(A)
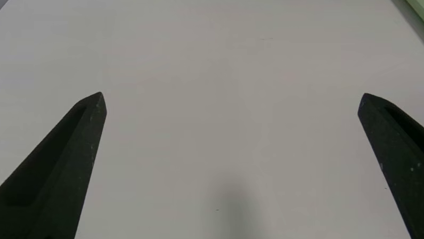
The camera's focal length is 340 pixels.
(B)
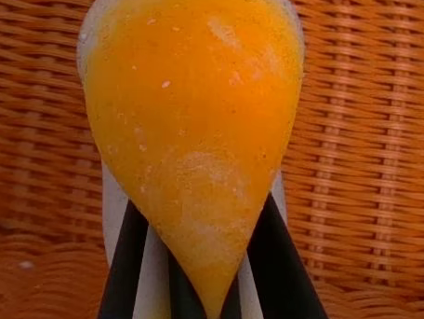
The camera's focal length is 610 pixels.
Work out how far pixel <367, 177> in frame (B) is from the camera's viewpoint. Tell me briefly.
25.9 cm.
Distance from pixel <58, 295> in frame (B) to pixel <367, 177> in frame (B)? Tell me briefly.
Looks like 13.6 cm.
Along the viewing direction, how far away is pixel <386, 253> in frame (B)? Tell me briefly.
It's roughly 25.6 cm from the lens.
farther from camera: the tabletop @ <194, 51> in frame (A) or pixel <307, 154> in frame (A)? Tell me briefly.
That would be the tabletop @ <194, 51> in frame (A).
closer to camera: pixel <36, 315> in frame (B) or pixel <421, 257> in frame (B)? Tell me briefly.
Closer: pixel <36, 315> in frame (B)
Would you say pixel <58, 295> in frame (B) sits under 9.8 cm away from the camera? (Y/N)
N.
